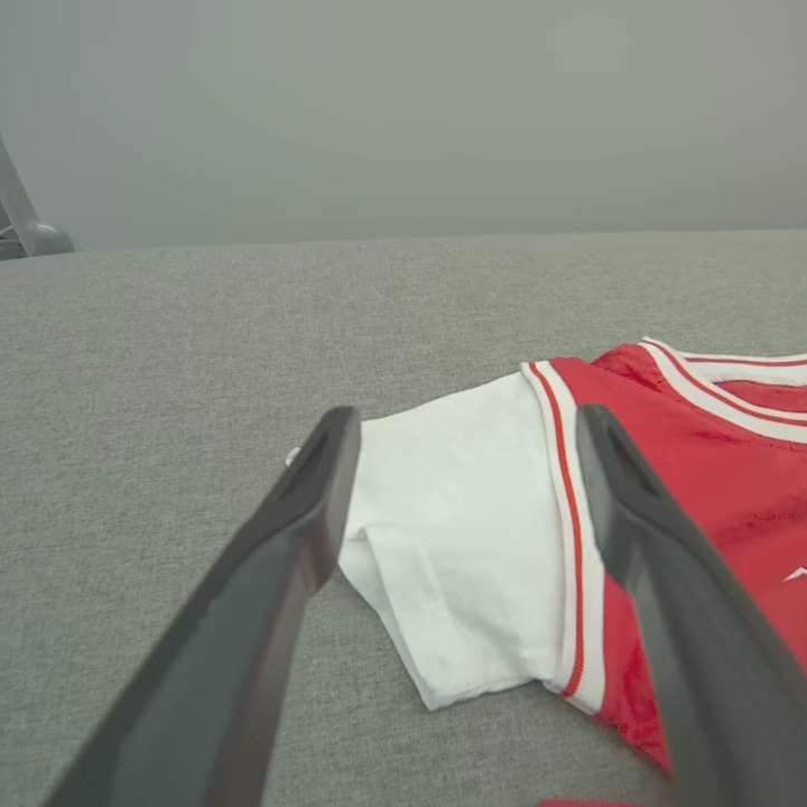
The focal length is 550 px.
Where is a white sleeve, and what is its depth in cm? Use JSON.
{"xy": [450, 562], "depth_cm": 20.7}
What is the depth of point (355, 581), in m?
0.205
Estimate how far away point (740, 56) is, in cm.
54.6
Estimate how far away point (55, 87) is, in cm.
48.0
